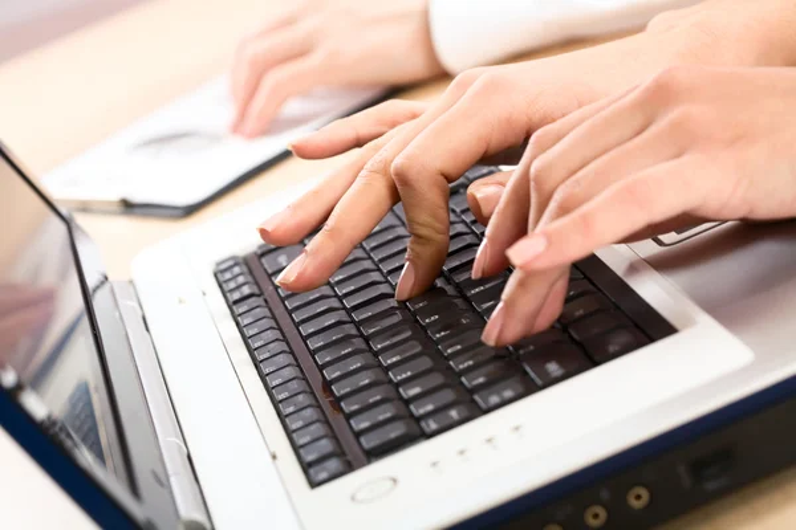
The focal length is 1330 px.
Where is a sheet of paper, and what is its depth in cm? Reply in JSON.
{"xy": [191, 149], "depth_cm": 65.1}
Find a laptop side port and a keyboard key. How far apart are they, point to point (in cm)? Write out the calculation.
Laptop side port: pixel (713, 469), depth ≈ 37.0 cm
Keyboard key: pixel (555, 363), depth ≈ 39.3 cm
Gap across the image ≈ 5.0 cm
Depth gap = 39.3 - 37.0 = 2.3 cm
Distance = √(gap across the image² + depth gap²) = √(5.0² + 2.3²) = 5.5 cm
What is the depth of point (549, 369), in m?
0.392
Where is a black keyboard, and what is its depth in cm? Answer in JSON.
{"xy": [414, 345], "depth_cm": 42.3}
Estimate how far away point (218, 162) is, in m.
0.632
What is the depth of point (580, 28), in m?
0.644
